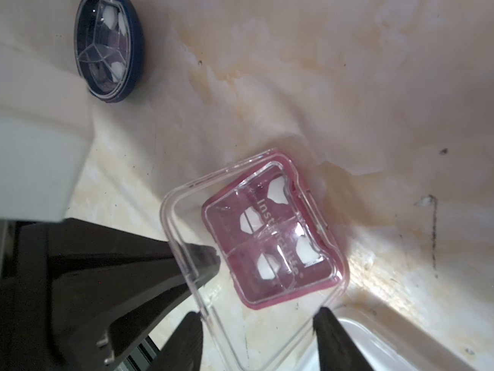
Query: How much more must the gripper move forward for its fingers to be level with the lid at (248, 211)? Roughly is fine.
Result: 0.06 m
